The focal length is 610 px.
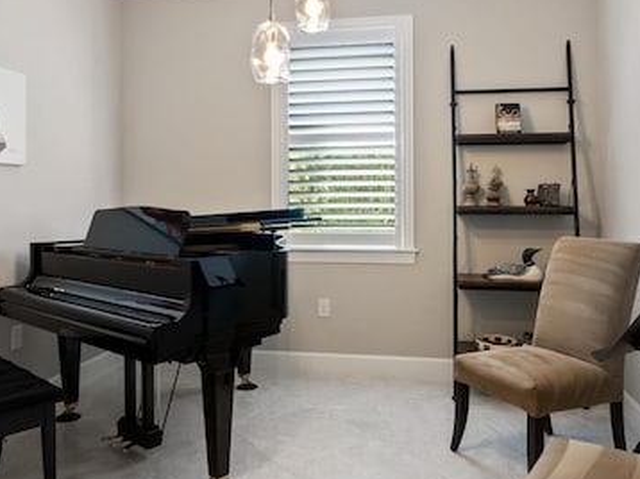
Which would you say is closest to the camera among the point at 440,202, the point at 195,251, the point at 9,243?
the point at 195,251

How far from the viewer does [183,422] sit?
322cm

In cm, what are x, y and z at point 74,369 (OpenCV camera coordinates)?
(-130, 67, 323)

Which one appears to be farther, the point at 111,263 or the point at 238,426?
the point at 238,426

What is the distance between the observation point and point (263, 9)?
3970mm

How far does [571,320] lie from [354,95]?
1.95 m

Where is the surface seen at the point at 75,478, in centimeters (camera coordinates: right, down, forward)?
(-102, 99, 261)

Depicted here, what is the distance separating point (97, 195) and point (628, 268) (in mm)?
3102

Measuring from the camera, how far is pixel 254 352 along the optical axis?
4.07 metres

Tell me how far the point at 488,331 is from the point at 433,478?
1.36 m

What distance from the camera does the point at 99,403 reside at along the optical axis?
351 centimetres

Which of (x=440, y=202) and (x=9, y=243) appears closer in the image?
(x=9, y=243)

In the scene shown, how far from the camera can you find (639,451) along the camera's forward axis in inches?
99.0

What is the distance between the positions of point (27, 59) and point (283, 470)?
8.14 ft

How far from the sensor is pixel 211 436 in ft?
7.87

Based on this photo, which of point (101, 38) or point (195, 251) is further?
point (101, 38)

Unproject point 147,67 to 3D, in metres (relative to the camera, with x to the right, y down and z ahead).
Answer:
(-1.21, -1.22, 4.14)

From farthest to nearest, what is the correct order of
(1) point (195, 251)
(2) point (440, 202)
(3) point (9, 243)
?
(2) point (440, 202)
(3) point (9, 243)
(1) point (195, 251)

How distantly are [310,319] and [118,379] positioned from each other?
1.27 m

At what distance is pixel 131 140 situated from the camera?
166 inches

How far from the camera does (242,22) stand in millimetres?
3982

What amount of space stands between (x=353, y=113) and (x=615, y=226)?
1699 millimetres

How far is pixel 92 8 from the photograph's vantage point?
3.78 meters
